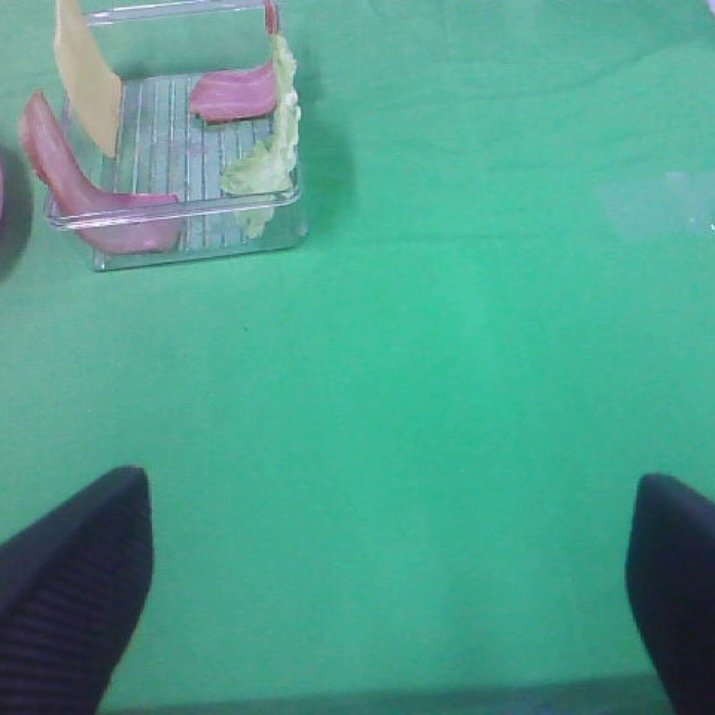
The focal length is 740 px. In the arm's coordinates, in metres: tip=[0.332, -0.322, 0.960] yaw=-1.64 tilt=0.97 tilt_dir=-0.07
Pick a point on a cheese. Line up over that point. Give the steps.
Cheese: at (85, 73)
Going straight down, the gripper lands: below the picture
Gap right in the picture ≈ -0.182 m
Gap up in the picture ≈ 0.349 m
Picture right, in the arm's axes = (cos(yaw), sin(yaw)) = (cos(-1.64), sin(-1.64)) = (-0.069, -0.998)
Picture up, in the arm's axes = (-sin(yaw), cos(yaw)) = (0.998, -0.069)
Move = gap right · picture right + gap up · picture up = -0.182 · (-0.069, -0.998) + 0.349 · (0.998, -0.069) = (0.361, 0.158) m
New position = tip + move = (0.332, -0.322) + (0.361, 0.158) = (0.693, -0.164) m
Length of the move = √(0.361² + 0.158²) = 0.394 m
Lined up before the move (within 0.02 m)? 0.394 ≥ 0.02, so no
